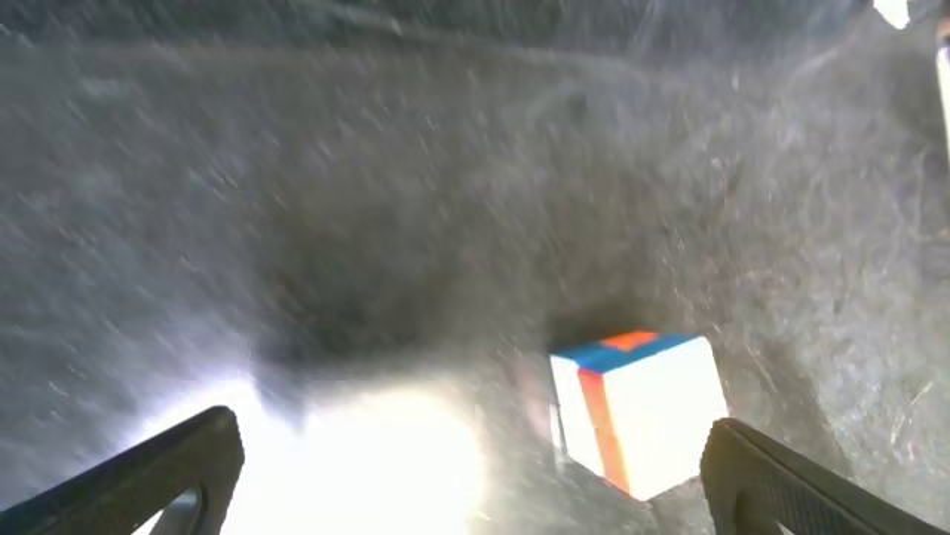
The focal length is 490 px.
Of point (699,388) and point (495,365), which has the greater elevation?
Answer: point (699,388)
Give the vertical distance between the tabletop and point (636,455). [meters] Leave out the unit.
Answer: 0.050
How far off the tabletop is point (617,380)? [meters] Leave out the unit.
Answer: 0.049
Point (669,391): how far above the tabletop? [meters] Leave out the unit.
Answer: 0.050
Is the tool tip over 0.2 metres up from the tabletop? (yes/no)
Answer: no
